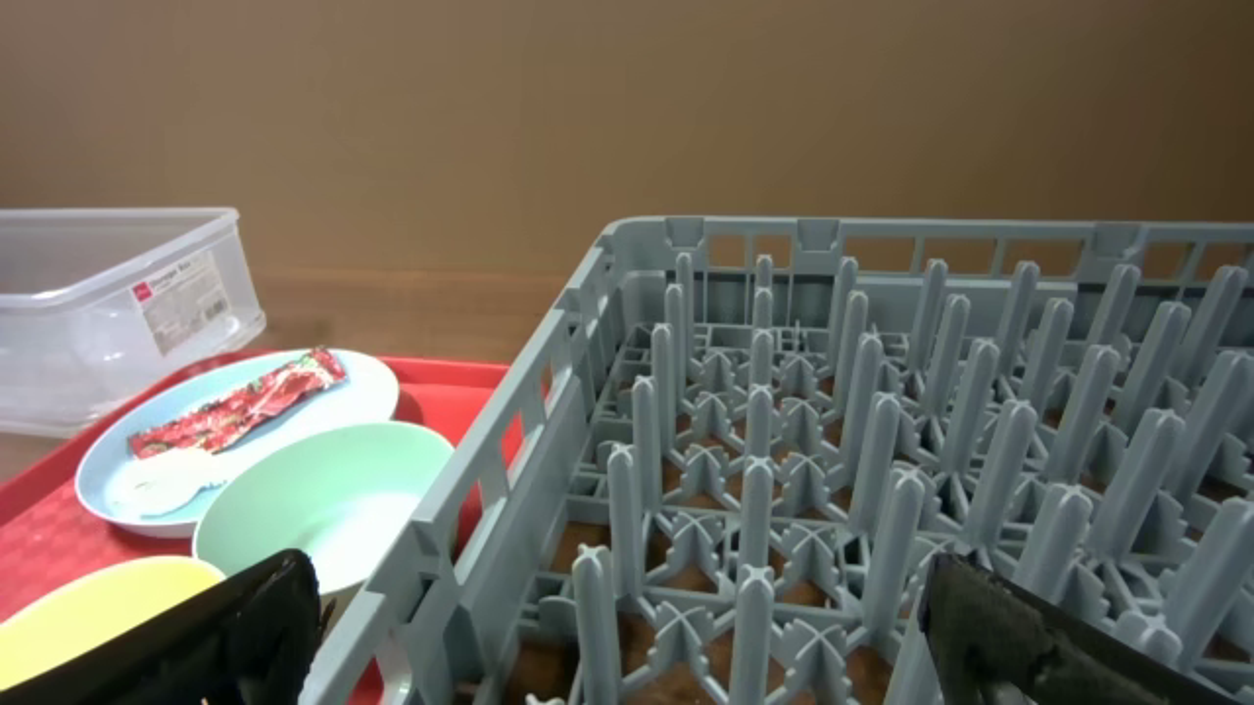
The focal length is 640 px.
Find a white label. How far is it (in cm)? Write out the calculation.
Position in the image: (181, 294)
Edge pixels: (147, 320), (220, 283)
Apparent size = sqrt((220 - 147)^2 + (320 - 283)^2) = 82 px
Real size ≈ 6.3 cm
Depth = focal length * real size / apparent size = 640 * 6.3 / 82 = 49.2 cm
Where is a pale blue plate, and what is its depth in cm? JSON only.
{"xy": [359, 402], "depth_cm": 43.9}
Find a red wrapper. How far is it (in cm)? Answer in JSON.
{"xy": [206, 429], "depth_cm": 41.0}
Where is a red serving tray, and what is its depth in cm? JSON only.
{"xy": [59, 545], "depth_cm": 34.2}
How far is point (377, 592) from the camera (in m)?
0.184
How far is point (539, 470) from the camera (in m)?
0.304
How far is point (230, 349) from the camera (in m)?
0.532
